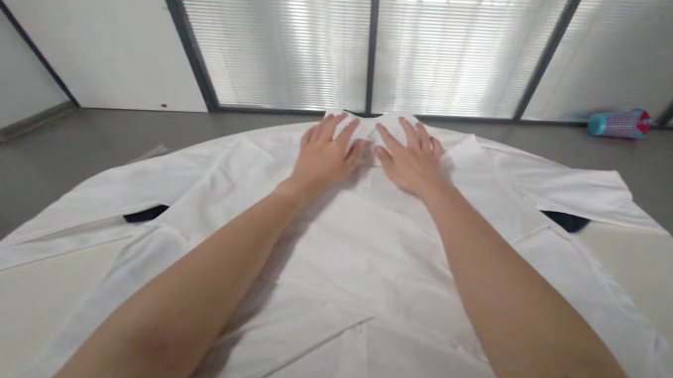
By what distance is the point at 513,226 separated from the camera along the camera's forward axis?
377 millimetres

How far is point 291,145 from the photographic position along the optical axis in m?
0.555

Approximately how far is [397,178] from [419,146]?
0.261 ft

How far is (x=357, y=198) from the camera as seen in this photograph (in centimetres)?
43.6

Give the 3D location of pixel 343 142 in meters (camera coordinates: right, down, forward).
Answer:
(0.009, -0.088, 0.441)

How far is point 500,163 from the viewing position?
46.7cm

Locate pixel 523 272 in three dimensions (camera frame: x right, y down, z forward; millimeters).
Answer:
(173, 102, 286)

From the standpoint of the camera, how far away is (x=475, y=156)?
0.483 meters

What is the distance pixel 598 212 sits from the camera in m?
0.403

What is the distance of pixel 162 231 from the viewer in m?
0.397

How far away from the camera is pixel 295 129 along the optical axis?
23.63 inches

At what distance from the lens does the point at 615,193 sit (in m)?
0.427

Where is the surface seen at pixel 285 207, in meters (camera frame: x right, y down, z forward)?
(-0.057, 0.026, 0.371)
